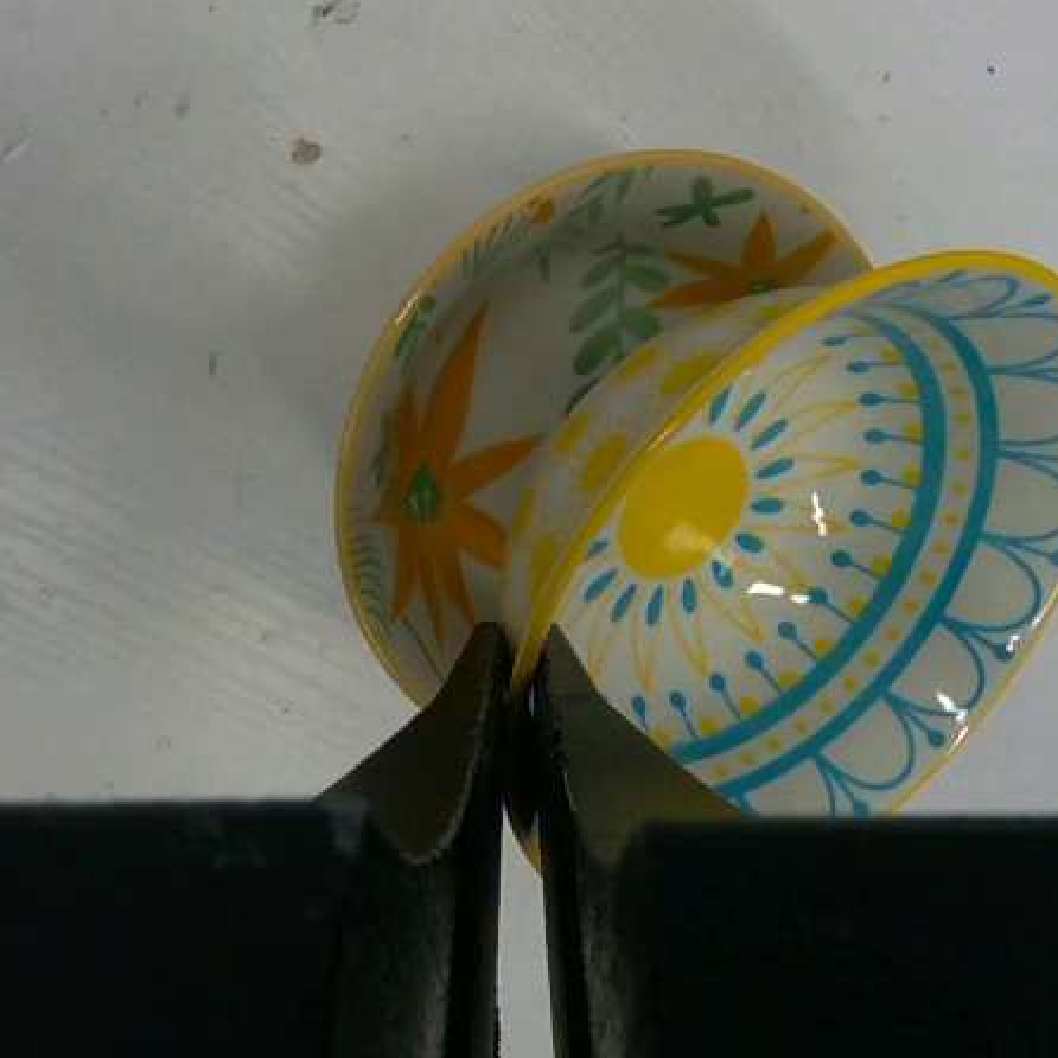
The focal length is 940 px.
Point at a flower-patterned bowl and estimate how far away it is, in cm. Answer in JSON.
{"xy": [625, 245], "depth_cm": 18.9}
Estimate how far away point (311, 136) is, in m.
0.186
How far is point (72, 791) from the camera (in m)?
0.213
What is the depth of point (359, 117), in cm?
18.8
